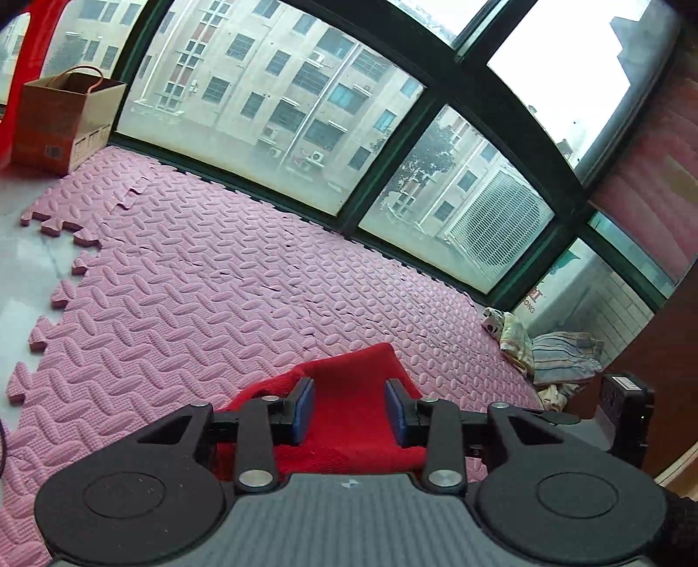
Of the point at <512, 364> and the point at <577, 313>, the more distant from the viewpoint is the point at <577, 313>.
Of the point at <268, 317> and the point at <398, 298>, the more distant from the viewpoint is the point at <398, 298>.
Of the point at <176, 57> and the point at <575, 155>, the more distant from the viewpoint is the point at <575, 155>.
In camera coordinates, the point at <154, 328> has a depth of 270mm.
